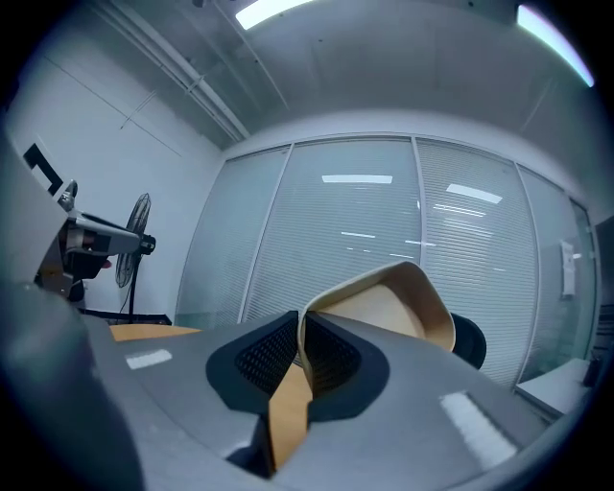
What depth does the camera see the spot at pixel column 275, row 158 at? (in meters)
Estimated at 1.265 meters.
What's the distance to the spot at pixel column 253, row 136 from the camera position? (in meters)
1.545 meters, roughly.
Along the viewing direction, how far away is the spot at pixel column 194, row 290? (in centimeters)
122.4 centimeters from the camera.
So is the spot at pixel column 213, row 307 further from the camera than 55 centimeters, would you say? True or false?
true
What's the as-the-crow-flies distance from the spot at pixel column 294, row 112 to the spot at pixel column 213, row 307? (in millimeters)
Looks like 2249 millimeters.
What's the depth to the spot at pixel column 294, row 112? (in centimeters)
138.3 centimeters or so.
